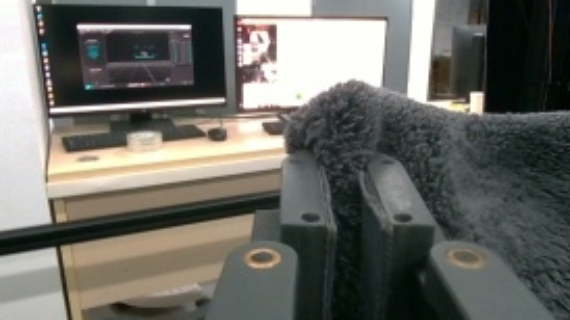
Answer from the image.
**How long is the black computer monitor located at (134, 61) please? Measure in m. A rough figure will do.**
0.58 m

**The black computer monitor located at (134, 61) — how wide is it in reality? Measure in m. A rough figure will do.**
0.36 m

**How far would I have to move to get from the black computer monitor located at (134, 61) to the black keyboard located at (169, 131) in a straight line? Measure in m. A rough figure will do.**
0.28 m

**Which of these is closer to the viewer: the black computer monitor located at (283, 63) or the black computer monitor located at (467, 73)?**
the black computer monitor located at (283, 63)

